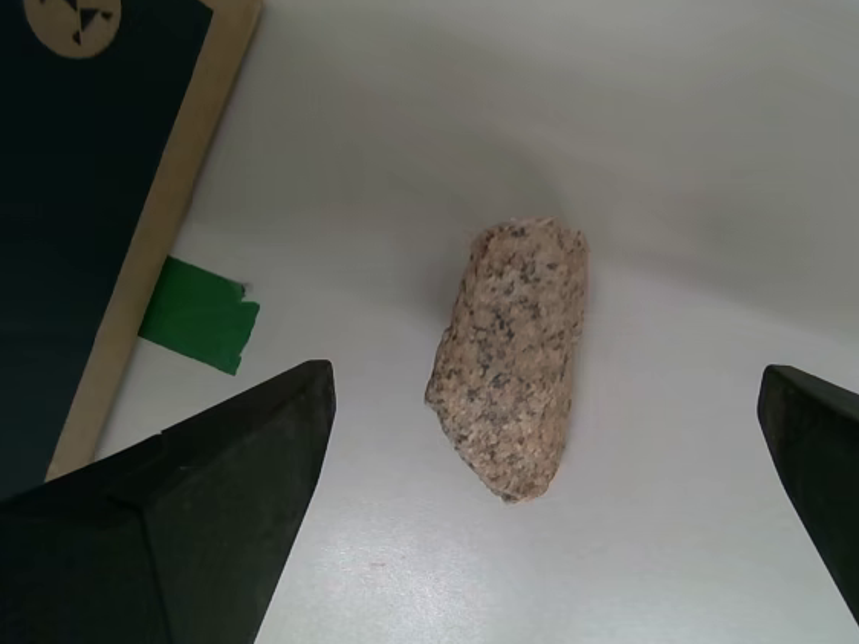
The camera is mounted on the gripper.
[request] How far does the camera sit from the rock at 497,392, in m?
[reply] Approx. 0.132 m
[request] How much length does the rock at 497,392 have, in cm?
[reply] Approx. 6.1 cm
